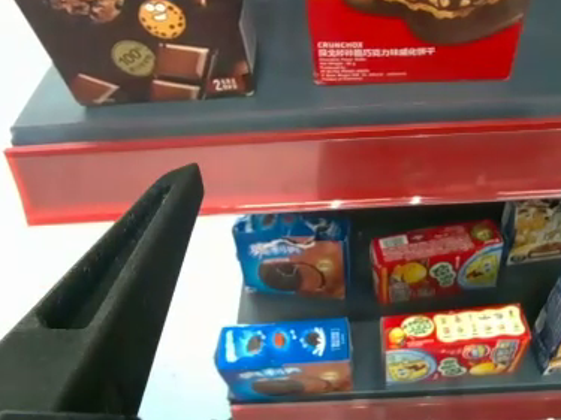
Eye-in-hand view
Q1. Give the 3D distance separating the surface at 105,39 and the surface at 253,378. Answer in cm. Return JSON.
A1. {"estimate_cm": 36.4}

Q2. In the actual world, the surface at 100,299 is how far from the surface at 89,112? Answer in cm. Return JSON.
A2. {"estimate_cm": 17.2}

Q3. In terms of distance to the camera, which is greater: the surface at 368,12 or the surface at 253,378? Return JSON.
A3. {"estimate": "surface at 253,378"}

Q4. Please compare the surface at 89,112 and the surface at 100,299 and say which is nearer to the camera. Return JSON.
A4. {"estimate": "surface at 100,299"}

